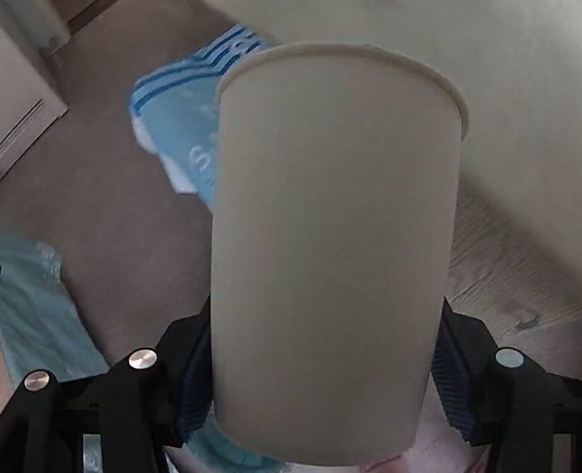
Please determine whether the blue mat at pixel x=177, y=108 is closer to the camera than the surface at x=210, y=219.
yes
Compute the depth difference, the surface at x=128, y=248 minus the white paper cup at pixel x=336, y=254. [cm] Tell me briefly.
Approximately 103.1 centimeters.
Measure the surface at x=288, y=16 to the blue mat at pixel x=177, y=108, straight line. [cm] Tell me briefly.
About 44.6 centimeters apart.
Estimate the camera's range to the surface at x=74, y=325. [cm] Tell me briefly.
Close to 88.4 centimeters.
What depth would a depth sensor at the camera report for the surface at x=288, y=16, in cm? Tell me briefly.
It's about 28.3 centimeters away.
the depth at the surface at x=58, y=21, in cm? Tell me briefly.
147.6 centimeters or so.
